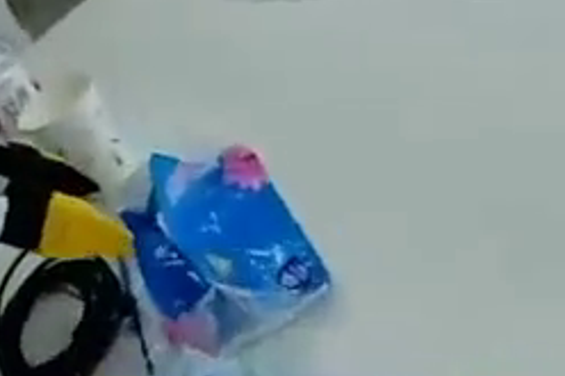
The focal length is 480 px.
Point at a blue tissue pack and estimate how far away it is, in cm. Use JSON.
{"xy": [228, 265], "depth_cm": 25.3}
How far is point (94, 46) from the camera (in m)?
0.60
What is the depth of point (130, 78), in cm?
47.8
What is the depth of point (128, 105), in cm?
43.6
